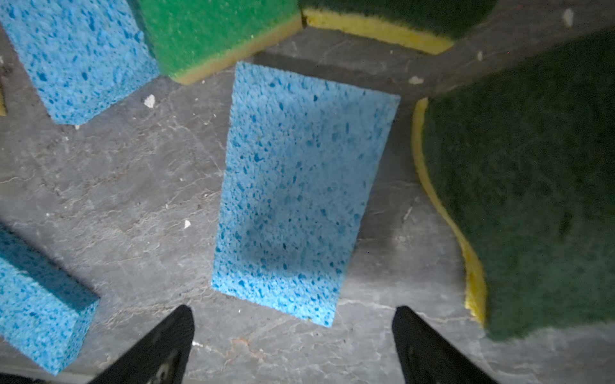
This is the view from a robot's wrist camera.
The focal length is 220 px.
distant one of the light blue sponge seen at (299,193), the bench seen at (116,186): the bench
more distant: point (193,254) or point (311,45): point (193,254)
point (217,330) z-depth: 15.8 centimetres
